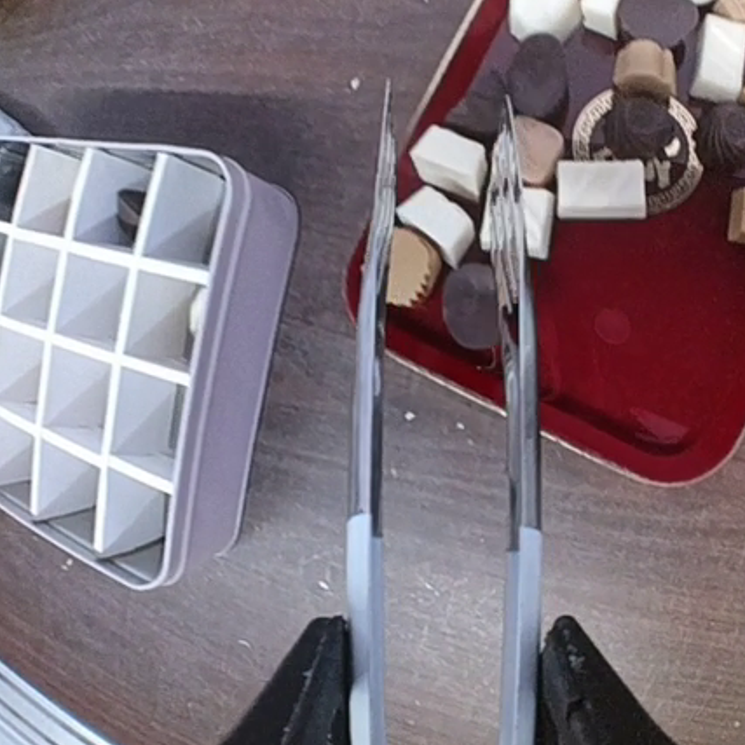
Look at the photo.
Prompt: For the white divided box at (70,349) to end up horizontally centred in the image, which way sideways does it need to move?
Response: right

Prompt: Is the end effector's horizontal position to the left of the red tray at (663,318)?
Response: yes

